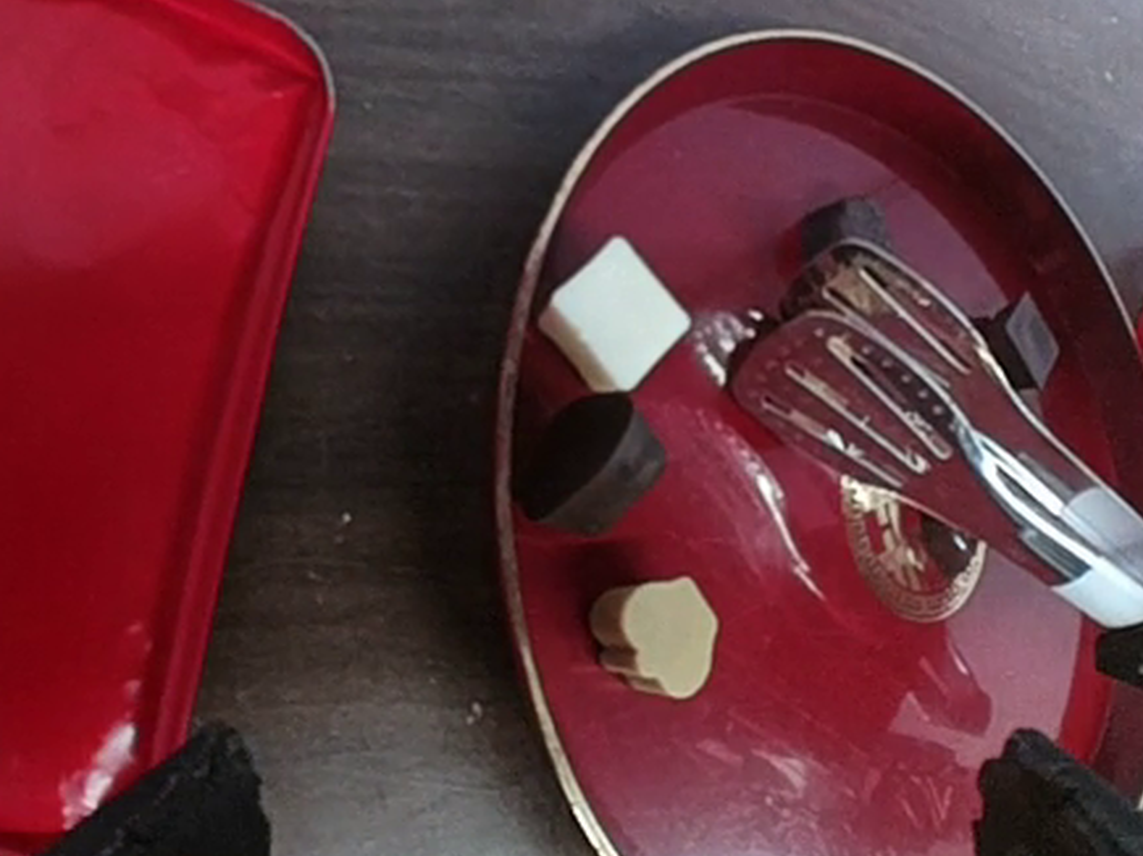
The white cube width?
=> Roughly 2.9 cm
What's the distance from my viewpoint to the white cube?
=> Roughly 19.9 cm
